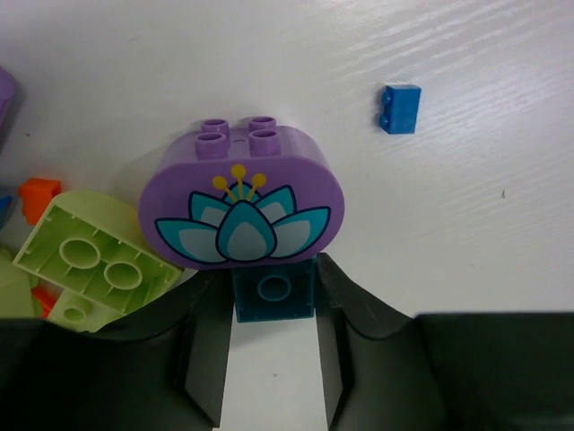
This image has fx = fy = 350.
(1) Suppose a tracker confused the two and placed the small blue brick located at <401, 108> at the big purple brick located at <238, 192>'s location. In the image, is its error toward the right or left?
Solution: Left
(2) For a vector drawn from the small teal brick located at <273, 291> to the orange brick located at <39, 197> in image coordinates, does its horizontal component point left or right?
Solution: Left
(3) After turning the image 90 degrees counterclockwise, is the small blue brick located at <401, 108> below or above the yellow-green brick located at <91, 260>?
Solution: Above
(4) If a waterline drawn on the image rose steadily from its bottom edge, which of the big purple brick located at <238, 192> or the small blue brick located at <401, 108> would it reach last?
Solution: The small blue brick
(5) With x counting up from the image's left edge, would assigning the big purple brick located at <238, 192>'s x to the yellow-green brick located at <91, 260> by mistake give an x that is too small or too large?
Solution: Too large
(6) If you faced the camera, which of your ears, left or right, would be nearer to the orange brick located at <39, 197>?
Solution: Right
